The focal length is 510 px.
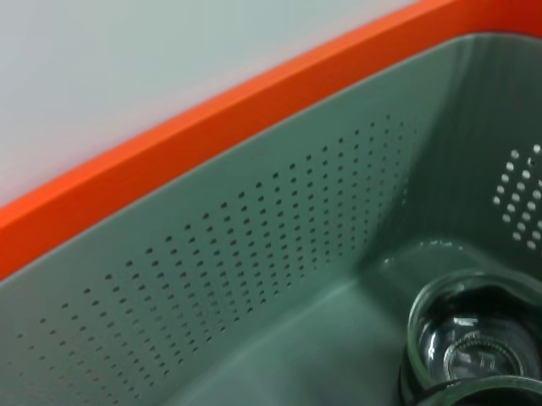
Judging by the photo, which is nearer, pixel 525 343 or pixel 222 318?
pixel 525 343

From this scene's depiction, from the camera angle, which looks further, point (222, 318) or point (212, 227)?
point (222, 318)

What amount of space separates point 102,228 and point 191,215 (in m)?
0.040

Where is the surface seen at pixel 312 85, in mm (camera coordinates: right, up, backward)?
(20, 52, -224)

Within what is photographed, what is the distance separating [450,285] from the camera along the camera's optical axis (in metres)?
0.256

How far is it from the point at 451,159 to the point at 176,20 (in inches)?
7.87

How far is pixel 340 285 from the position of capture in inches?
14.02

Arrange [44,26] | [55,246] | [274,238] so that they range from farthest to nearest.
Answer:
[274,238], [55,246], [44,26]

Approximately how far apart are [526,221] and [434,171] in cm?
6.2

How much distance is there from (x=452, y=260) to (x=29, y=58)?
0.297 meters

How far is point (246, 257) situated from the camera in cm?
27.6

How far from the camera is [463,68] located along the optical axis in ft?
0.878

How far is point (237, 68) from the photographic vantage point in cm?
20.7

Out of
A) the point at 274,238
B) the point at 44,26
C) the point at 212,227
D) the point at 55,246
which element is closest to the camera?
the point at 44,26

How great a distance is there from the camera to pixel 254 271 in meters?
0.289

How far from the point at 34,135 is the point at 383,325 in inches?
9.60

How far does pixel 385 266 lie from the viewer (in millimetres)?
364

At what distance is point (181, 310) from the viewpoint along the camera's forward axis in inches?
10.69

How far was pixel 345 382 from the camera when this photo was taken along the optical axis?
31.6 centimetres

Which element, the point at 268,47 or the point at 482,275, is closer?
the point at 268,47

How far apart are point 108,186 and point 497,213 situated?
24.7 centimetres

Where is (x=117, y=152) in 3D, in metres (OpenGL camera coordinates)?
(-0.056, 0.020, -0.194)

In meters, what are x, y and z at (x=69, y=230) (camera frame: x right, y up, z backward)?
(-0.074, -0.009, -0.196)
